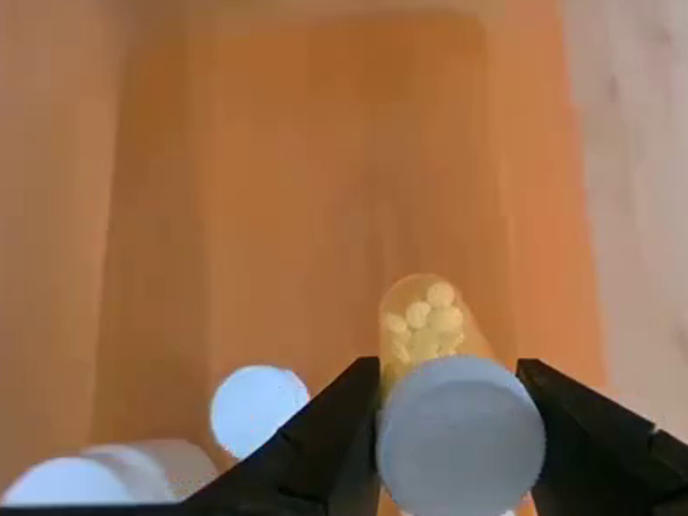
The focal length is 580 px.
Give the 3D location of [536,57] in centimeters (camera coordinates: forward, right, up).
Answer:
(25.4, 8.7, 9.0)

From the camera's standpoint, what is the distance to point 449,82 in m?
0.254

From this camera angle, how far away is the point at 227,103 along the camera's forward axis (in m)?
0.260

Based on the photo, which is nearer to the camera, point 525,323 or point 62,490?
point 62,490

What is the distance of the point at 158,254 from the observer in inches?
9.58

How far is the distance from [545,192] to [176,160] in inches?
6.19

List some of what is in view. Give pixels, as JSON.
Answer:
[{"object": "yellowish see-through bottle", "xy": [424, 330]}]

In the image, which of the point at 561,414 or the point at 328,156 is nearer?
the point at 561,414

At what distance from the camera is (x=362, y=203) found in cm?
24.2

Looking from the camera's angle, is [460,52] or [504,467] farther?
[460,52]

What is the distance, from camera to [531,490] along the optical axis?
0.277 ft

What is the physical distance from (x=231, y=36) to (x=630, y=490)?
258mm

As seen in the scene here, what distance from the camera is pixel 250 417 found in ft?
0.525

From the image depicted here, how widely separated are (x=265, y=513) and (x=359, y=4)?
0.262 m

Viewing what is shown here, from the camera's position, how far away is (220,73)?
0.265 m

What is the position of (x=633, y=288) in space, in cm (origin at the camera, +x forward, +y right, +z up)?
(22.2, 11.7, -1.2)

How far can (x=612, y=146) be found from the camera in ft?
0.785

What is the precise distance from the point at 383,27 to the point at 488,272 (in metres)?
0.123
